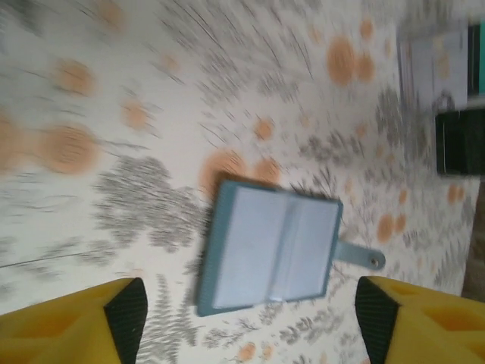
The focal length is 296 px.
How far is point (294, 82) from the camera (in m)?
0.258
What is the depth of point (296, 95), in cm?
26.2
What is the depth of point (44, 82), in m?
0.154
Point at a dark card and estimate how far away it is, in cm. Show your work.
Position in the image: (460, 140)
Edge pixels: (459, 110), (459, 174)
Size in pixels = 174 - 110 = 64 px
Actual size ≈ 8.2 cm
Distance from the camera = focal length × actual size / size in pixels = 296 × 8.2 / 64 = 37.9 cm
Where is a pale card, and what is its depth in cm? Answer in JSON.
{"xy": [435, 69], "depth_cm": 33.6}
